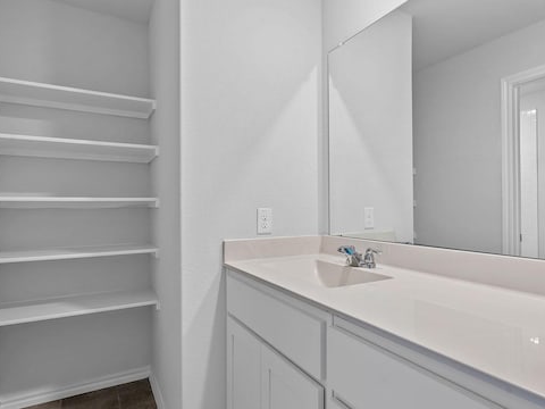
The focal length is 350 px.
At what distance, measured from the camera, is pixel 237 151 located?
1653 mm

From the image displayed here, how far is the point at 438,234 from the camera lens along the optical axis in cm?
128

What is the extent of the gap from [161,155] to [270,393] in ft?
4.49

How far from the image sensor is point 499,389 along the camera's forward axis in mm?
515

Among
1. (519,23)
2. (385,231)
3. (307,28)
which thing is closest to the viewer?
(519,23)

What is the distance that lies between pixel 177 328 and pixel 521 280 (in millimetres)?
1355

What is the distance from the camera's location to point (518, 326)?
704mm

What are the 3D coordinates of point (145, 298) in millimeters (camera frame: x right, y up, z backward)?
(-785, -584, -2228)

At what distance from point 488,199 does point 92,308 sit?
2.07m

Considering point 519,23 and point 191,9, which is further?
point 191,9

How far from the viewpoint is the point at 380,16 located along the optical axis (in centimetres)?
149

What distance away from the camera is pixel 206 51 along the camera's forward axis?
1591mm

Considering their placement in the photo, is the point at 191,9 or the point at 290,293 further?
the point at 191,9

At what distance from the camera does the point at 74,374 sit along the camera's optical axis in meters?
2.30

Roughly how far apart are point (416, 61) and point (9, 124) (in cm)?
227

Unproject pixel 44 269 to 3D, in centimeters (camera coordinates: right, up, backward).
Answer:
(-140, -40, -224)

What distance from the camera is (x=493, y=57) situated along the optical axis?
1.11 meters

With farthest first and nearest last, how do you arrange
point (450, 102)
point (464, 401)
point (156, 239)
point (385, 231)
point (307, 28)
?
1. point (156, 239)
2. point (307, 28)
3. point (385, 231)
4. point (450, 102)
5. point (464, 401)

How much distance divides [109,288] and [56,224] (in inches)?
20.6

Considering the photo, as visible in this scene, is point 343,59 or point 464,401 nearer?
point 464,401

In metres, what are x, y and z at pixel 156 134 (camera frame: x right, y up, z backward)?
(-0.71, 0.43, -2.20)

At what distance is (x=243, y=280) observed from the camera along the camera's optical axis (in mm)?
1427

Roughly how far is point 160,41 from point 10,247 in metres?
1.50
